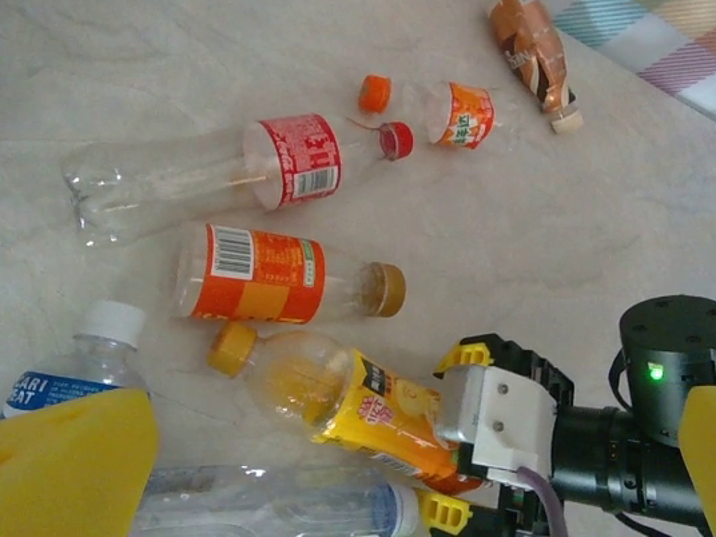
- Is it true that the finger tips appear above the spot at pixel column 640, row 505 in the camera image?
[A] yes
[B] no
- A
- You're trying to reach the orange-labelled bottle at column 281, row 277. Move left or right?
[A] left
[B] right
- A
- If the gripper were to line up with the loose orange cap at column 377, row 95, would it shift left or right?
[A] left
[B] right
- A
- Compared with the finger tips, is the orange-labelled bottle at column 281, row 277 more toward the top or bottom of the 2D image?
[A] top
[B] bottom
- A
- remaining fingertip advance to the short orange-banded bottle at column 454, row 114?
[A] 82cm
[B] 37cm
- B
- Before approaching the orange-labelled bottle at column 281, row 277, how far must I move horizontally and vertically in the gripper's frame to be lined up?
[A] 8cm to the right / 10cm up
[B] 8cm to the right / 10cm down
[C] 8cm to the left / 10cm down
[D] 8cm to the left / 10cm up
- C
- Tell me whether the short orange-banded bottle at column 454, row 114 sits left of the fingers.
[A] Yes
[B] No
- B
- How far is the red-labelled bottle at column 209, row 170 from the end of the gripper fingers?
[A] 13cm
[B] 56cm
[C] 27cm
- C
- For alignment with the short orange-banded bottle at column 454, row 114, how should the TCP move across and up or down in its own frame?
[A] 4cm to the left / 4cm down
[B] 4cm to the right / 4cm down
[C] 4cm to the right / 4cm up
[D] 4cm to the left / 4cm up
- B
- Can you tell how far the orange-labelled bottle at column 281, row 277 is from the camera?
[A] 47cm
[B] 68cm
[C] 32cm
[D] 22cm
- C
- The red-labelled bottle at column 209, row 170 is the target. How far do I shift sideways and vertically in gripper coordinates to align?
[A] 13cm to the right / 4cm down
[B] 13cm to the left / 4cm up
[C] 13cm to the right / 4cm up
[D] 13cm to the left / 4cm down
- D
